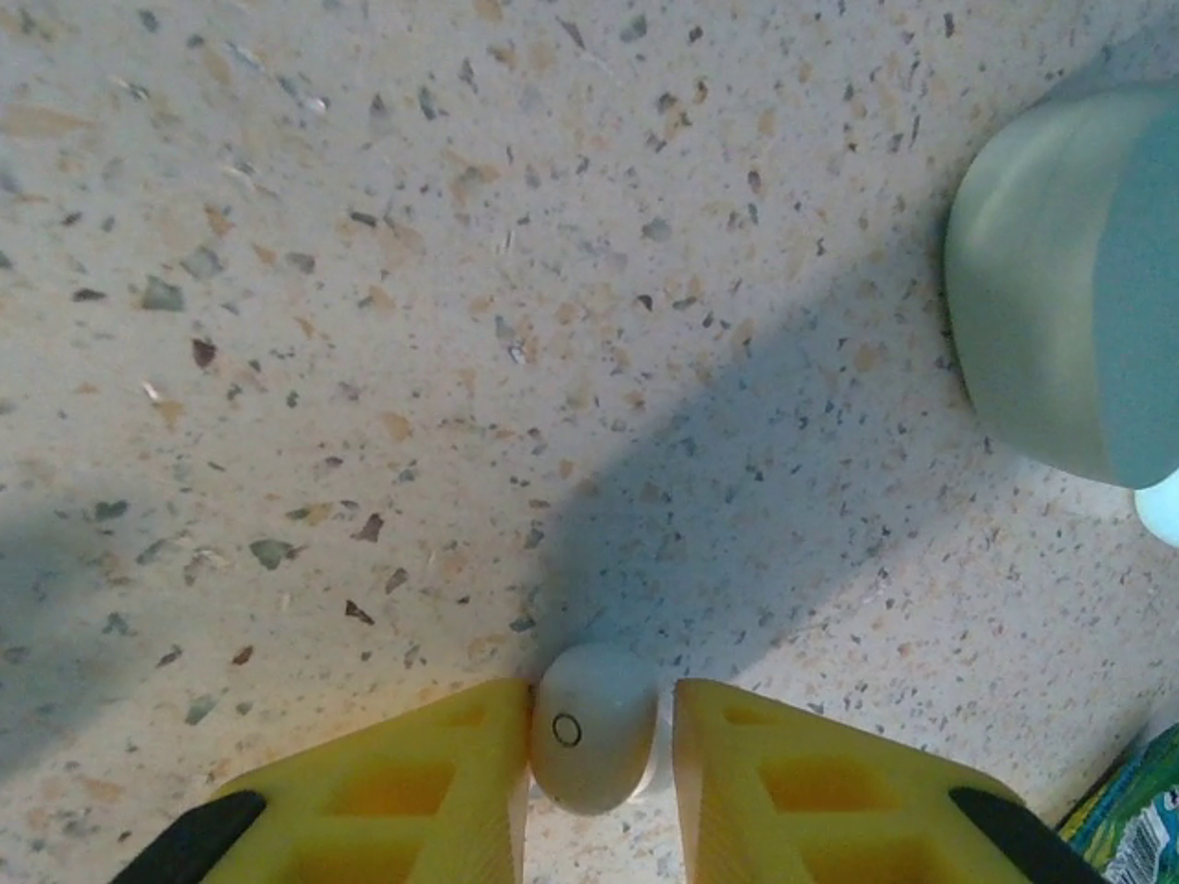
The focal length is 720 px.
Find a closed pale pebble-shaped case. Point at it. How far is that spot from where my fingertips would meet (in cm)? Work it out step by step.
Where the fingertips would meet: pixel (602, 717), depth ≈ 9.3 cm
Closed pale pebble-shaped case: pixel (594, 730), depth ≈ 8.4 cm
Ahead = object depth - fingertip depth = 8.4 - 9.3 = -0.9 cm
Right of the fingertips ≈ -0.1 cm
Down from the fingertips ≈ -0.2 cm
Straight-line distance = sqrt(ahead^2 + right^2 + down^2) = sqrt((-0.9)^2 + (-0.1)^2 + (-0.2)^2) = 0.9 cm
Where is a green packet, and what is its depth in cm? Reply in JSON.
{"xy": [1135, 829], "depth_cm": 19.0}
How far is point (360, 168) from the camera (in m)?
0.07
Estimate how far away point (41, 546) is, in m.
0.06
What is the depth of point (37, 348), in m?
0.06
